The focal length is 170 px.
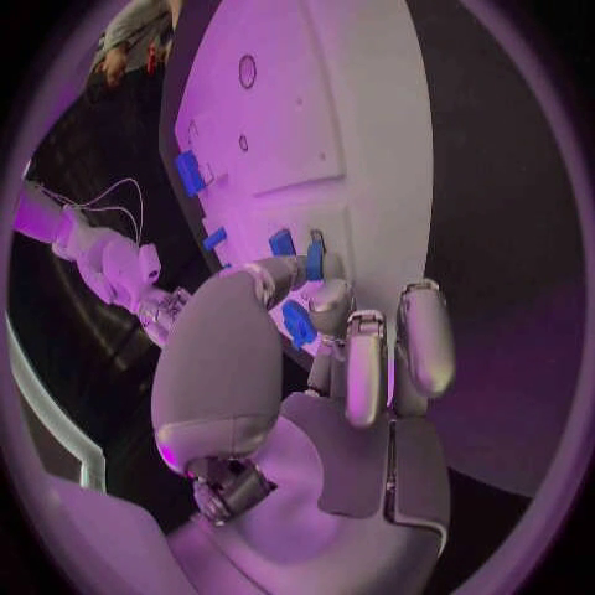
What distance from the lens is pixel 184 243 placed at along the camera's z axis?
1.729 ft

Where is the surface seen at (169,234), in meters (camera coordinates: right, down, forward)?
(-0.475, -0.184, 0.482)

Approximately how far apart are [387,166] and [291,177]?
0.220 feet

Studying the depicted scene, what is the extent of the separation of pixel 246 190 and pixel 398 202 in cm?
15.3

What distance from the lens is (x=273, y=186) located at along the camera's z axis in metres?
0.128

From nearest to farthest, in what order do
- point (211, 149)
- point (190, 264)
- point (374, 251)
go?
point (374, 251)
point (211, 149)
point (190, 264)

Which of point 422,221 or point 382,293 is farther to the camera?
point 382,293

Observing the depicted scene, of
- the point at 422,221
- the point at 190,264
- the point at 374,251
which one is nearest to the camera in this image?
the point at 422,221

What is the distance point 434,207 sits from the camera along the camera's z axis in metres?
0.066

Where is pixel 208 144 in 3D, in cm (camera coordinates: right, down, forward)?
(-10.5, -14.3, 14.6)

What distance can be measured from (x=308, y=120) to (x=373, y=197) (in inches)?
2.15

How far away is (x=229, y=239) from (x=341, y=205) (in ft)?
0.692

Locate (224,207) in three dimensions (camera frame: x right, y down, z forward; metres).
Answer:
(-0.110, -0.107, 0.219)

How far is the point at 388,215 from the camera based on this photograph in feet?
0.283

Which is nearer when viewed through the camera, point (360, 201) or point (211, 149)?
point (360, 201)

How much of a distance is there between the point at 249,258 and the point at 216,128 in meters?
0.148

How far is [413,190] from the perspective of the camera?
0.069m

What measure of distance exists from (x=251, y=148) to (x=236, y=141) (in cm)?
2.5

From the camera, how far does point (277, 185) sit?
0.124 m

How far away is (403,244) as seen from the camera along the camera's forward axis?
0.089 metres

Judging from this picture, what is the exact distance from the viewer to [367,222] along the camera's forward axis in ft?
0.323

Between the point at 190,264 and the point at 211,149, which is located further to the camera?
the point at 190,264

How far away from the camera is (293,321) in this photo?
9.05 inches
